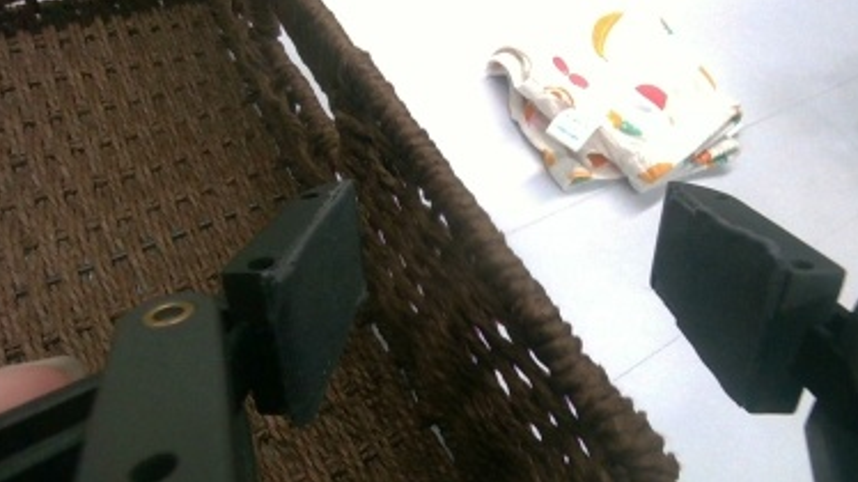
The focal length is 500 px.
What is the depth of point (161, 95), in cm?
27.2
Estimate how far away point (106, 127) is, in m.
0.254
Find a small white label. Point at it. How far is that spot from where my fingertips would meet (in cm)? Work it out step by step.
Where the fingertips would meet: pixel (496, 242), depth ≈ 10.8 cm
Small white label: pixel (574, 125), depth ≈ 27.0 cm
Ahead = object depth − fingertip depth = 27.0 − 10.8 = 16.2 cm
Right of the fingertips ≈ 4.9 cm
Down from the fingertips ≈ -7.1 cm
Total distance = √(ahead² + right² + down²) = √(16.2² + 4.9² + (-7.1)²) = 18.4 cm
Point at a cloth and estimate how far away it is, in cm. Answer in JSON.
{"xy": [622, 109], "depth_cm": 30.2}
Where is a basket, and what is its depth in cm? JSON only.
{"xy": [166, 131], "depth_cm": 25.9}
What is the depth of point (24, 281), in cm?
20.8
